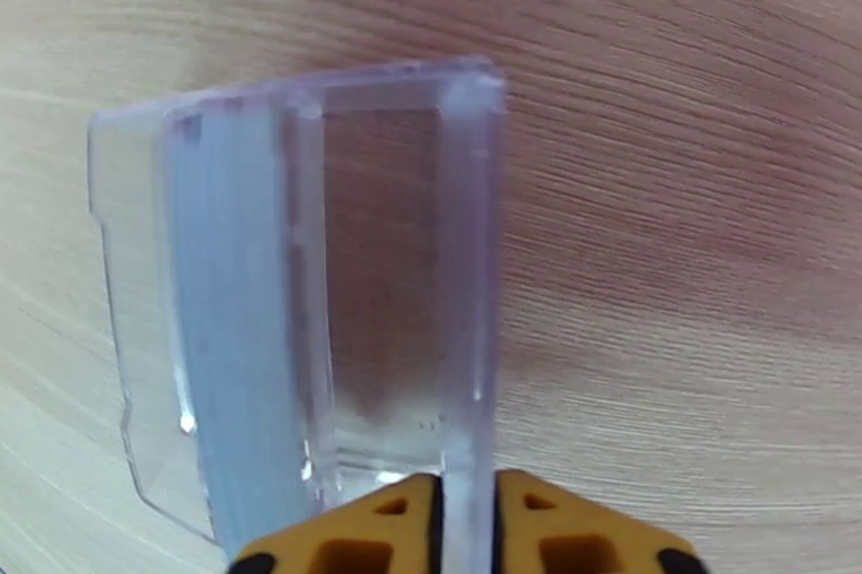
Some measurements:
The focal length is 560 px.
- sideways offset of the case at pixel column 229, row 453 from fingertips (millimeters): 42 to the left
